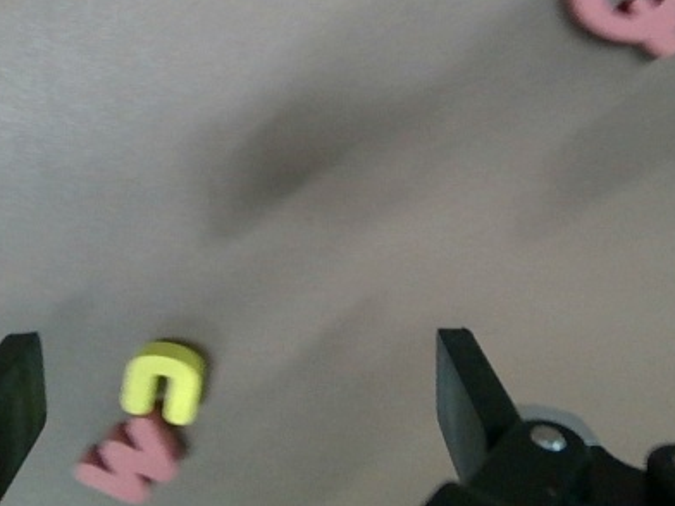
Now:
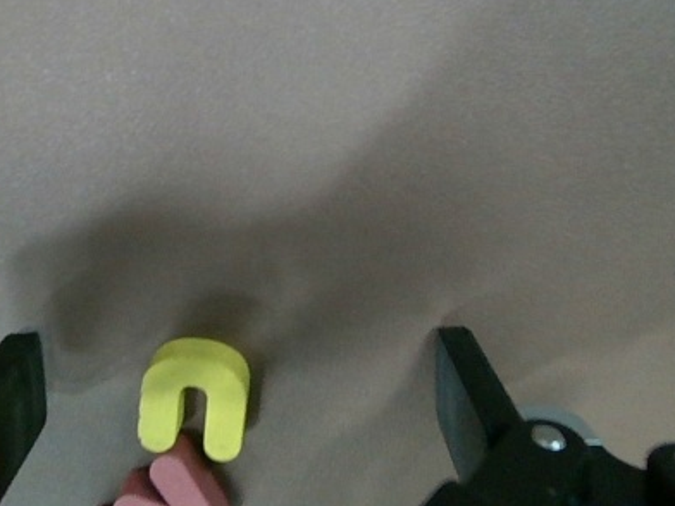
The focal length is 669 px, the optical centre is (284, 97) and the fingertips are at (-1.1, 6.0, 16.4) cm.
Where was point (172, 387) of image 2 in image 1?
[146, 375]
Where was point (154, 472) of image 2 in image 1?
[129, 427]
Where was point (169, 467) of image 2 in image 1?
[140, 425]
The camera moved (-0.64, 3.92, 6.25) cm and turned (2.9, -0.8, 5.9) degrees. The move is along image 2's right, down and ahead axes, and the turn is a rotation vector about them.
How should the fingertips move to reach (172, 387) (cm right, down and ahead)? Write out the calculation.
In image 1: (146, 375)
Lens distortion: small
Without the rotation = (146, 375) rotated by (-2.9, 0.8, -5.9) degrees = (184, 427)
Shift in y = 427 - 387 = 40 px
Pixels from centre = 427 - 97 = 330 px
Depth = (focal length * move down - pixels from centre * move ahead) / shift = (669 * 3.92 - 330 * 6.25) / 40 = (2622.48 - 2062.5) / 40 = 559.98 / 40 = 14.0 cm
Right of the camera = (x - centre x) * depth / focal length = (172 - 284) * 14.0 / 669 = -2.3 cm
Down from the camera = (y - centre y) * depth / focal length = (387 - 97) * 14.0 / 669 = 6.1 cm
Offset = (right, down, depth) - fingertips = (-2.3, 6.1, 14.0) - (-1.1, 6.0, 16.4) = (-1.2, 0.1, -2.4) cm
Would the fingertips close on that exact spot? yes
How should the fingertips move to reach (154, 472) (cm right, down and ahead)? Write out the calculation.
In image 1: (129, 427)
Lens distortion: small
Without the rotation = (129, 427) rotated by (-2.9, 0.8, -5.9) degrees = (172, 483)
Shift in x = 172 - 154 = 18 px
Pixels from centre = 172 - 284 = -112 px
Depth = (focal length * move right - pixels from centre * move ahead) / shift = (669 * (-0.64) - (-112) * 6.25) / 18 = (-428.16 - (-700)) / 18 = 271.84 / 18 = 15.1 cm
Right of the camera ~ -3.0 cm
Down from the camera ~ 8.6 cm
Offset = (right, down, depth) - fingertips = (-3.0, 8.6, 15.1) - (-1.1, 6.0, 16.4) = (-1.9, 2.6, -1.3) cm
Would the fingertips close on that exact spot? no
